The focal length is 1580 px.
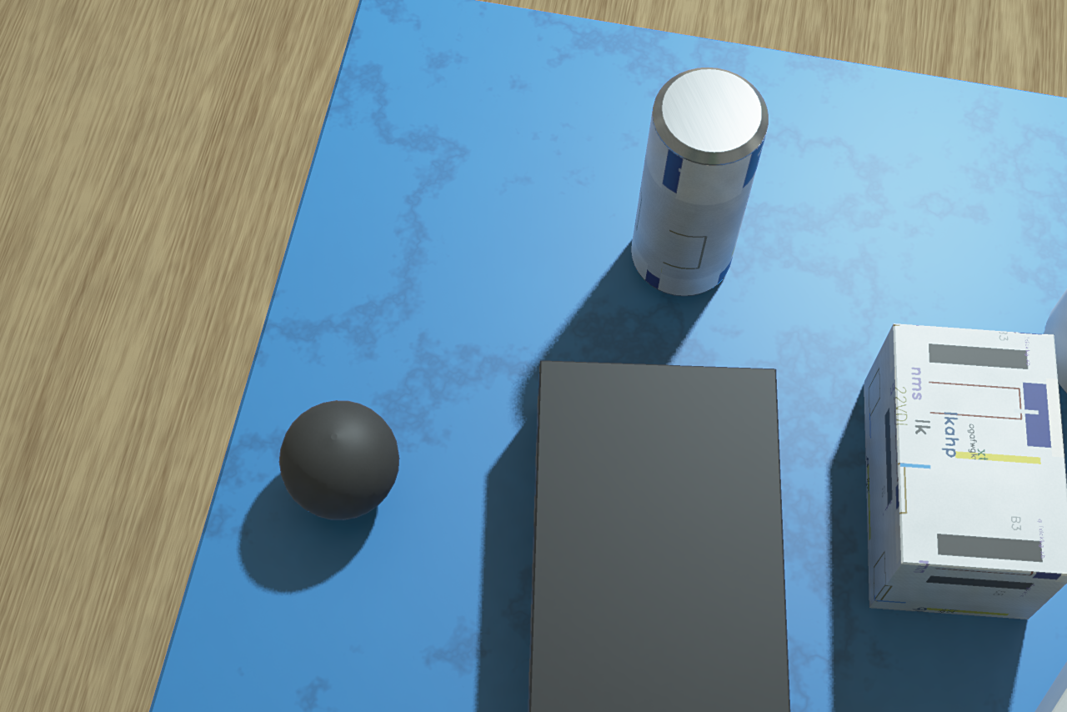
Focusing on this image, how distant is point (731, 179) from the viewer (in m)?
0.722

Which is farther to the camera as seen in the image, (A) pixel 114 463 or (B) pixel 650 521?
(A) pixel 114 463

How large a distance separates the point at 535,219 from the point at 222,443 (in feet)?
3.030

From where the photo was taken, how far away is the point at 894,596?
0.735m

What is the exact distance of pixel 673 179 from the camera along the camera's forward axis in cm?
72.8

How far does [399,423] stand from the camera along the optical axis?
79.0 cm

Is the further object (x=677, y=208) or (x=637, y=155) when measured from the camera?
(x=637, y=155)

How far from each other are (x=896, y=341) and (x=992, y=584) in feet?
0.391

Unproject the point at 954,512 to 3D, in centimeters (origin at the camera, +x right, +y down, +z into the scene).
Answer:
(18.8, 7.0, 70.4)

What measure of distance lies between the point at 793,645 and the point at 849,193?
0.836 ft

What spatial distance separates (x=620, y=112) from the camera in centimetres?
87.4

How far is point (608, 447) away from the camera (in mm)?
729

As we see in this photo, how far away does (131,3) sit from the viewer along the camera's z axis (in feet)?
6.360

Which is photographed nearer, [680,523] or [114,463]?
[680,523]

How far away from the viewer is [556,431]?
0.732 m

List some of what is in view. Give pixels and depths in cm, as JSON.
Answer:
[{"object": "box", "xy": [964, 473], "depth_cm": 71.2}, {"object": "ball", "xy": [339, 459], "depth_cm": 72.2}]

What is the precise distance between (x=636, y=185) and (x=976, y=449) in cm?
24.1

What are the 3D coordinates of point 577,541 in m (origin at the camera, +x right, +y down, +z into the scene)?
(0.020, 0.083, 0.708)
